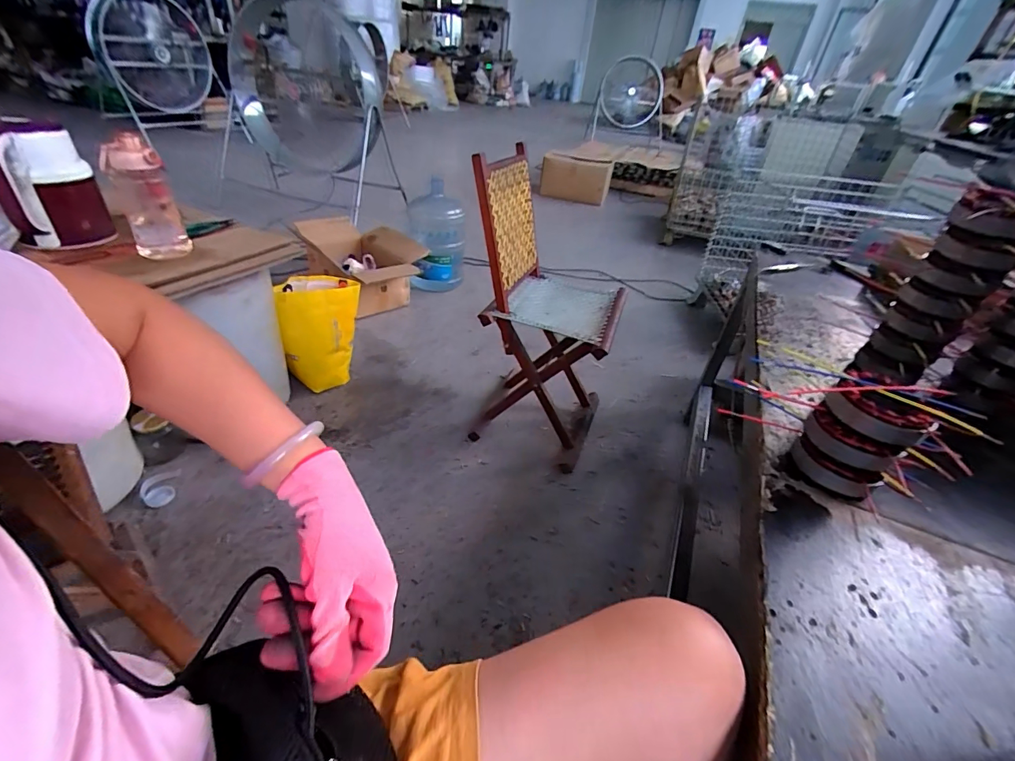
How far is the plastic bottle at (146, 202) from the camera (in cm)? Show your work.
Edges: (117, 131), (175, 258)
True size: about 28.3 cm
Apparent size = sqrt((175 - 117)^2 + (258 - 131)^2) = 140 px
Focal length: about 440 px
Depth = focal length * true size / apparent size = 440 * 28.3 / 140 = 88.9 cm
